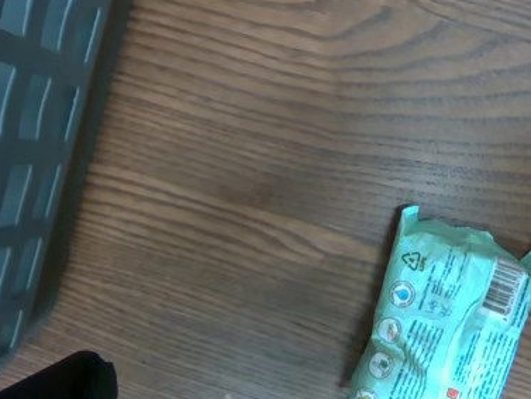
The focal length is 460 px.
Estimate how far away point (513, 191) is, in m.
0.24
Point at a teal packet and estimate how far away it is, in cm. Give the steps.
Position in the image: (459, 293)
Edge pixels: (375, 323), (507, 370)
Size in pixels = sqrt((507 - 375)**2 + (370 - 323)**2) = 140 px
Actual size ~ 7.0 cm
Distance from the camera = focal length * actual size / size in pixels = 460 * 7.0 / 140 = 23.0 cm
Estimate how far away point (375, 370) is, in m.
0.22
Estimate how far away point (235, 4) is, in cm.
24.5
